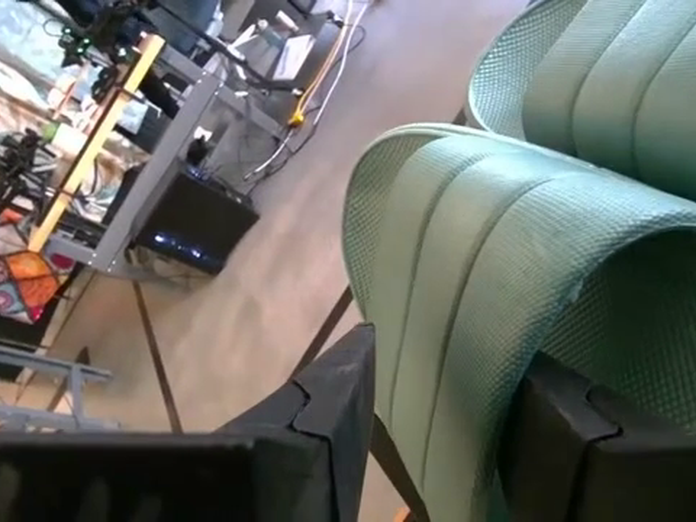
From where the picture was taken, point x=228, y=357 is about 7.5 feet away.
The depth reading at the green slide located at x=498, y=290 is 0.3 feet.
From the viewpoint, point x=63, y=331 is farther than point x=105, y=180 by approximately 5.6 feet.
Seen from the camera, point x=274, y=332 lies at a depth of 6.9 feet.
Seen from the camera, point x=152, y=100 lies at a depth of 8.5 feet.
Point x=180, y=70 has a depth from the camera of 8.5 feet.
